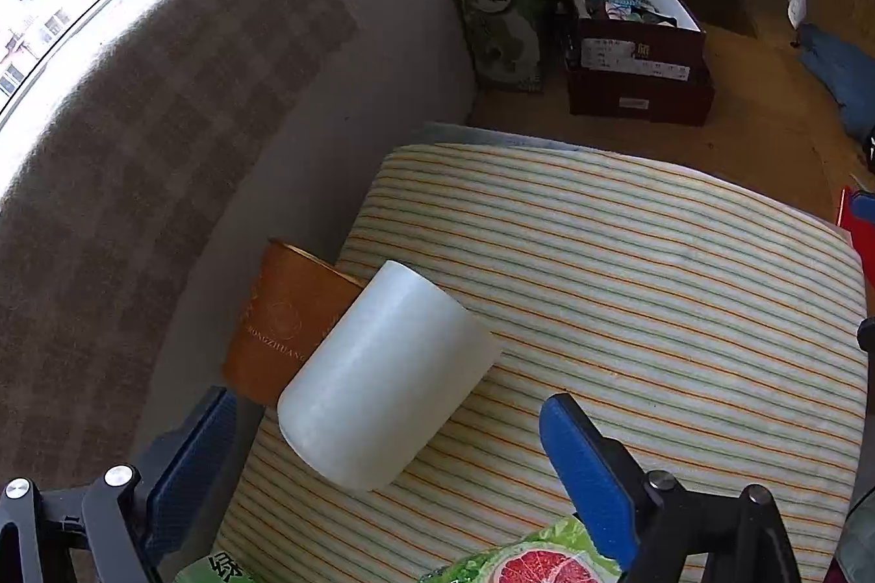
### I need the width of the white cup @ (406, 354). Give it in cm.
About 7 centimeters.

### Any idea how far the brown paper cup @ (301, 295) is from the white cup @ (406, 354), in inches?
About 3 inches.

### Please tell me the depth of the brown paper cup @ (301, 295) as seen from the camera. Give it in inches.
About 8 inches.

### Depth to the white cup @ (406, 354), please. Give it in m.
About 0.16 meters.

